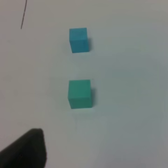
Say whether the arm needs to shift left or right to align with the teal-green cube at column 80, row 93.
left
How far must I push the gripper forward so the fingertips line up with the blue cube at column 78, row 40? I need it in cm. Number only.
37.7
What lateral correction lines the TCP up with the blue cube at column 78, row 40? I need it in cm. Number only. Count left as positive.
+6.6
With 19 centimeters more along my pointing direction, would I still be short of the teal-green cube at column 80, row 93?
Yes.
